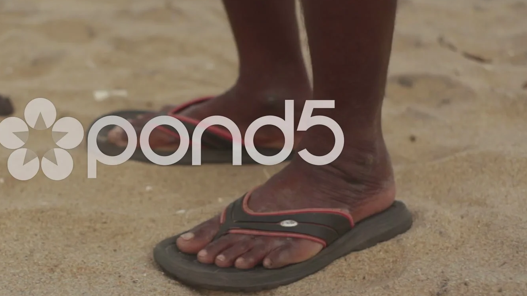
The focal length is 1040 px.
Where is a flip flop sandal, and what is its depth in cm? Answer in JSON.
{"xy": [283, 226], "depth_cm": 101.5}
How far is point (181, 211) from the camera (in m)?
1.140
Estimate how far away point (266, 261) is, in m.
0.989
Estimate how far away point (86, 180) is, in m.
1.208
